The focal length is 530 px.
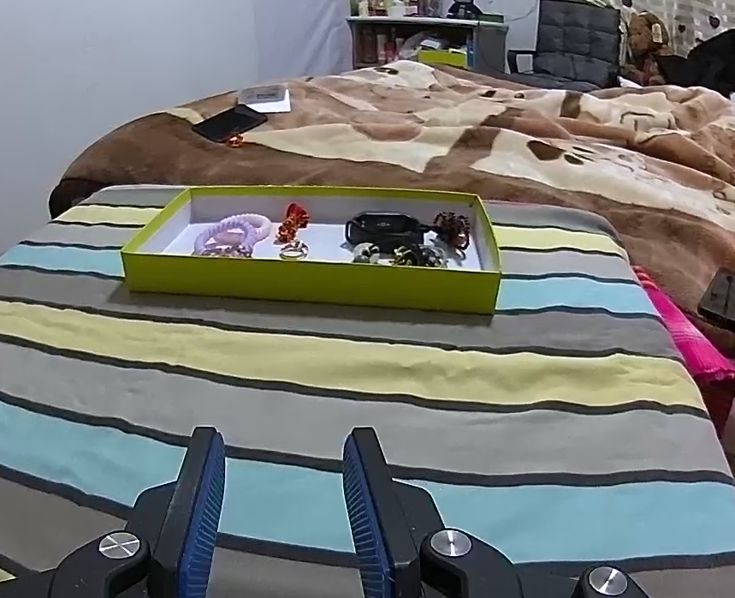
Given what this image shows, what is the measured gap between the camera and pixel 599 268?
418 millimetres

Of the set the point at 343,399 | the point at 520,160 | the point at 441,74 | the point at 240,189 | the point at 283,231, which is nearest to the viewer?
the point at 343,399

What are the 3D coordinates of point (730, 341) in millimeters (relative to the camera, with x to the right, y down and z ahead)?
(407, 42, 481)

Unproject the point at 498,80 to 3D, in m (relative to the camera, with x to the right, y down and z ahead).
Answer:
(0.478, -0.752, 1.695)

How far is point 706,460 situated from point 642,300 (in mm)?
164

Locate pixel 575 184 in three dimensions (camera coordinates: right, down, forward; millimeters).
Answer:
(345, -185, 803)

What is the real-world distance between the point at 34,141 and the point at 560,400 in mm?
1704

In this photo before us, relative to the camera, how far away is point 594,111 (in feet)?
4.043

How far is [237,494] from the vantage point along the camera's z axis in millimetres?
223

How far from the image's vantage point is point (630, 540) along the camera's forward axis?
20.0 centimetres

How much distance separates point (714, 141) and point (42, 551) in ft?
4.533

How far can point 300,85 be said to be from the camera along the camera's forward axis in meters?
1.245

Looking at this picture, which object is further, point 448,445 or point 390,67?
point 390,67

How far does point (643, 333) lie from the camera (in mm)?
337

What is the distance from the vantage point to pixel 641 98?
128.3 cm

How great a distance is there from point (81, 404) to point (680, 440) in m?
0.342

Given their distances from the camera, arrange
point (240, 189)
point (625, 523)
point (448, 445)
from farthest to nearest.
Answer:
1. point (240, 189)
2. point (448, 445)
3. point (625, 523)

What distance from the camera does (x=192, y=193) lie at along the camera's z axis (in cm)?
48.9

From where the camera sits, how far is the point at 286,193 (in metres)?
0.486

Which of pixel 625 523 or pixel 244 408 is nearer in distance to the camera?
pixel 625 523

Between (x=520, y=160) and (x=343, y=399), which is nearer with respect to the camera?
(x=343, y=399)

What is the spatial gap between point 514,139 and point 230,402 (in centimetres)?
85.6

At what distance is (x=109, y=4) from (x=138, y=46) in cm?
20.2
